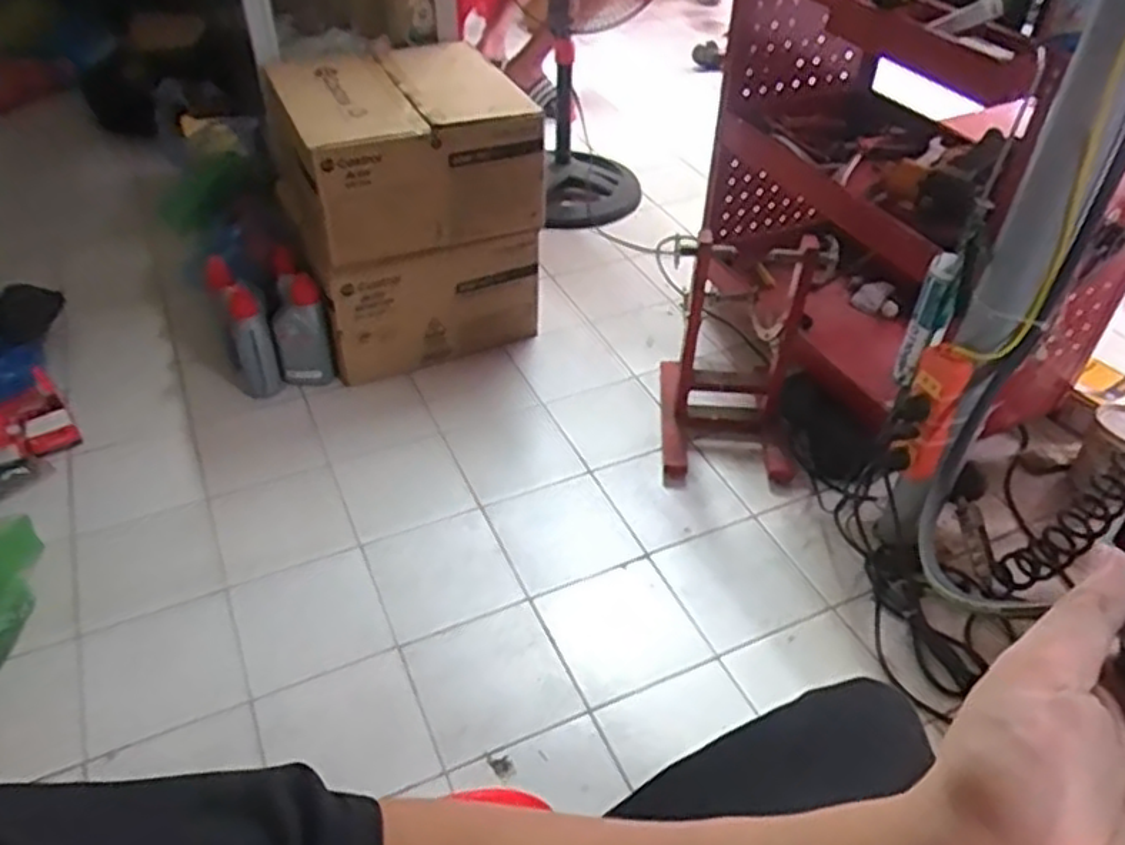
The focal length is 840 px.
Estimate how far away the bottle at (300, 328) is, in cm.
154.0
